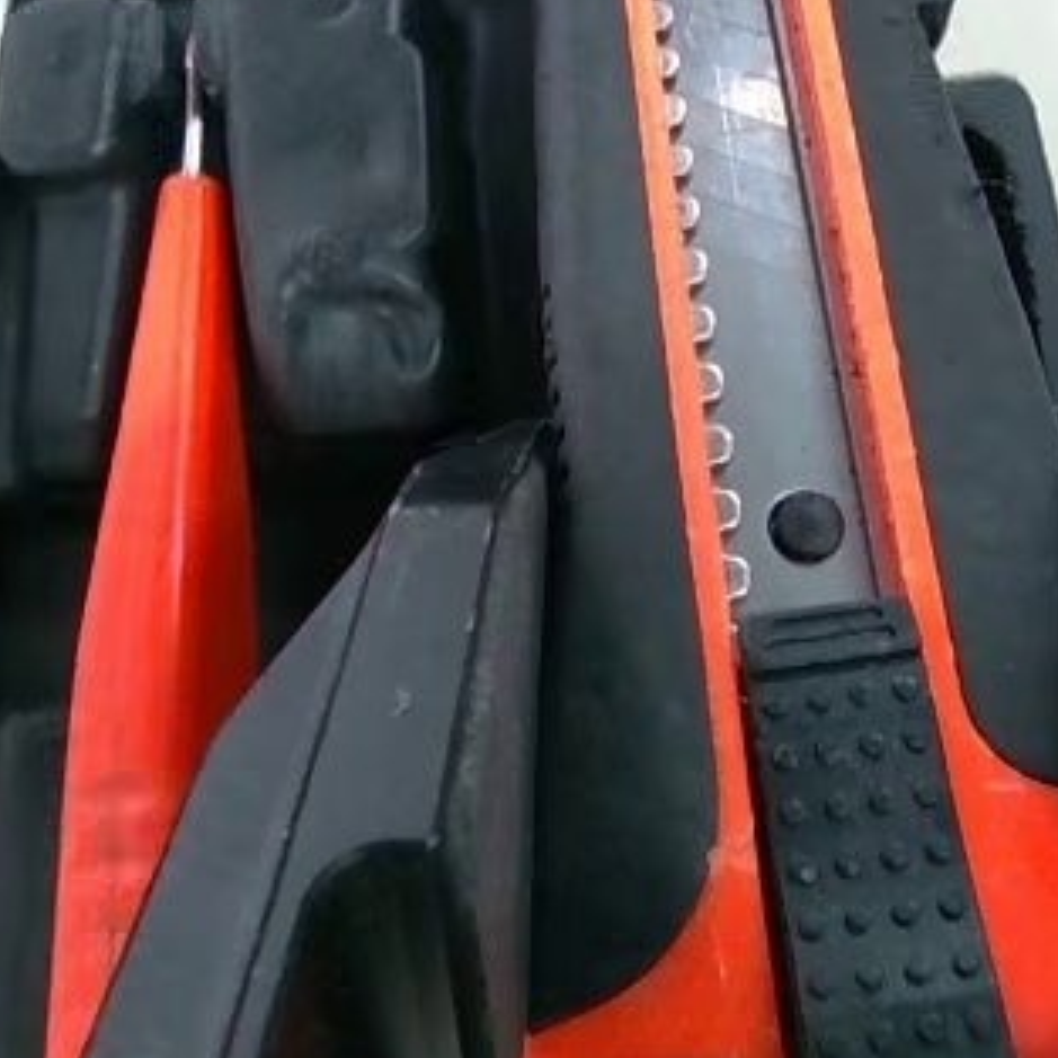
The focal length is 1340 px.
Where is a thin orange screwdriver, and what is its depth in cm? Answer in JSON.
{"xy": [170, 603], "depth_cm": 10.1}
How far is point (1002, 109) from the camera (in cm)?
10.9
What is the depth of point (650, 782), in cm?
7.8
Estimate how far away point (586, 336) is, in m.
0.093
